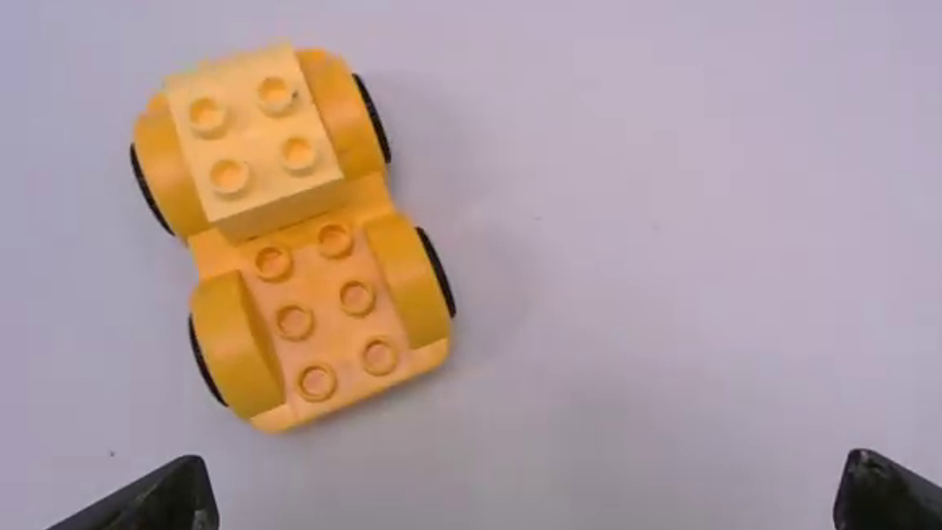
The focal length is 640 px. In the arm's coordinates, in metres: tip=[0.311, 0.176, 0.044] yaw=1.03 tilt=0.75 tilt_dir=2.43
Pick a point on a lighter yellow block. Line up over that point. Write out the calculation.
Lighter yellow block: pixel (255, 142)
Going straight down, the gripper lands at: (483, 470)
Gap right in the picture ≈ -0.056 m
Gap up in the picture ≈ 0.075 m
Picture right, in the arm's axes = (cos(yaw), sin(yaw)) = (cos(1.03), sin(1.03)) = (0.515, 0.857)
Picture up, in the arm's axes = (-sin(yaw), cos(yaw)) = (-0.857, 0.515)
Move = gap right · picture right + gap up · picture up = -0.056 · (0.515, 0.857) + 0.075 · (-0.857, 0.515) = (-0.093, -0.009) m
Target = tip + move = (0.311, 0.176) + (-0.093, -0.009) = (0.218, 0.167) m
Distance to move = √((-0.093)² + (-0.009)²) = 0.093 m
Lined up already (within 0.02 m)? 0.093 ≥ 0.02, so no
